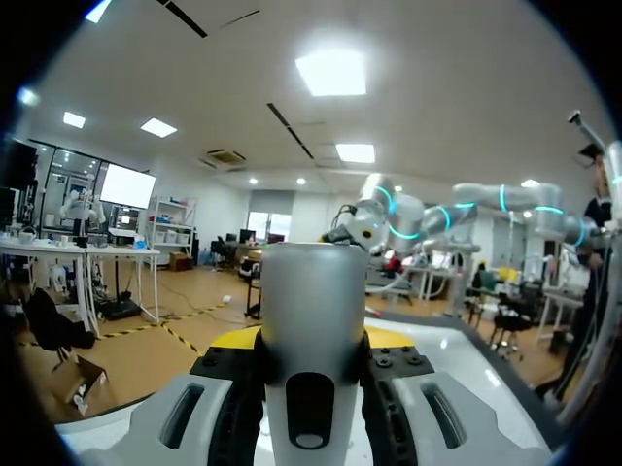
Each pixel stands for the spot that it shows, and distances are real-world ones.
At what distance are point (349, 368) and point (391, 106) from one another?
2.546m

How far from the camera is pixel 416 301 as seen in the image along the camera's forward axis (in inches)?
153.51

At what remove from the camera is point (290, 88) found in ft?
5.962

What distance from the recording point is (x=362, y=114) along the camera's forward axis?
7.026 ft

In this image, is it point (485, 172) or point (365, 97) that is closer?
point (365, 97)

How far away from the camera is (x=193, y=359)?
1192 mm

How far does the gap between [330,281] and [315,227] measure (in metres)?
5.172

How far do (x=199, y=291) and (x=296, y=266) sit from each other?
11.057ft

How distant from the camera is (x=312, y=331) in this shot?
77 millimetres

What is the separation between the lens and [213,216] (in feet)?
16.353

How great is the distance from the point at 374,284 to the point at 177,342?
1797 millimetres

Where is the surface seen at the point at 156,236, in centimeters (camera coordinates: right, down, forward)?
(-330.2, -7.9, 335.2)

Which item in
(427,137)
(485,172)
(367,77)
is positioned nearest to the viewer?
(367,77)

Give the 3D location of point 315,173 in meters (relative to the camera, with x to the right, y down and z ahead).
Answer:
(-0.011, -1.448, 4.293)

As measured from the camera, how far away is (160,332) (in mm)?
1369

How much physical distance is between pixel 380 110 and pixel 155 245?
15.494 ft

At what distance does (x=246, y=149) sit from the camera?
3.501 m

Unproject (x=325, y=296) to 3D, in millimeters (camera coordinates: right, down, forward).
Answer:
(4, 22, 79)

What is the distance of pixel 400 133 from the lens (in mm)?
2382

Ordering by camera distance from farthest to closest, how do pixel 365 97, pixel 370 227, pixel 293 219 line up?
pixel 293 219, pixel 365 97, pixel 370 227

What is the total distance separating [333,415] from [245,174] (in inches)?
205.59

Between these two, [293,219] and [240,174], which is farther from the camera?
[293,219]

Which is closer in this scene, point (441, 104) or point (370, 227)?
point (370, 227)
